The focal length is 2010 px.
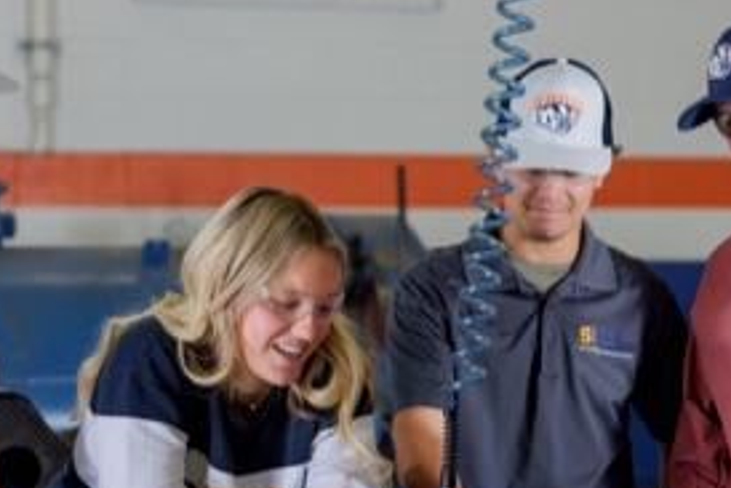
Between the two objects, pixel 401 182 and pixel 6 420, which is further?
pixel 401 182

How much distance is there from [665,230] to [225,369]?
466cm

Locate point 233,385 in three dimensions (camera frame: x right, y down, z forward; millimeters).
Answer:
(-170, 182, 2580)

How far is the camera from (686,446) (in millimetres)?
2928

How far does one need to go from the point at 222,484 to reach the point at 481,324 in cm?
64

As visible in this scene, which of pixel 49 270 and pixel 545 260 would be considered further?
pixel 49 270

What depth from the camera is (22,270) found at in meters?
5.82

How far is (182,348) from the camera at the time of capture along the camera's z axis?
2543 millimetres

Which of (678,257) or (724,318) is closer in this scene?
(724,318)

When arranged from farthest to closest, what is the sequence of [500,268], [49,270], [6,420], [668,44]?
1. [668,44]
2. [49,270]
3. [6,420]
4. [500,268]

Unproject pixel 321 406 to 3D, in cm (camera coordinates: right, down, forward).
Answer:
(-6, 21, 263)

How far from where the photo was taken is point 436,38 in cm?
686

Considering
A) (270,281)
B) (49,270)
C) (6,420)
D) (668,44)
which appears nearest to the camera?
(270,281)

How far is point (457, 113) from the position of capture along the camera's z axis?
6873 mm

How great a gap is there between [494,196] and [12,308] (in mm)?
3273

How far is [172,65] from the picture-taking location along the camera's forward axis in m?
6.63

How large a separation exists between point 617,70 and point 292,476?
455 cm

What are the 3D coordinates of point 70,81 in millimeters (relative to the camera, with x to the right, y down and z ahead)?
(-962, -531, 6569)

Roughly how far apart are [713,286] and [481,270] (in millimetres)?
435

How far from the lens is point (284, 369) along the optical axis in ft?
8.49

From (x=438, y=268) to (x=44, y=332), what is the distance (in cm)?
281

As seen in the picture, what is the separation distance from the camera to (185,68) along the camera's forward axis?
664 cm

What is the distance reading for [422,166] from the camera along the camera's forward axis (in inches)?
269
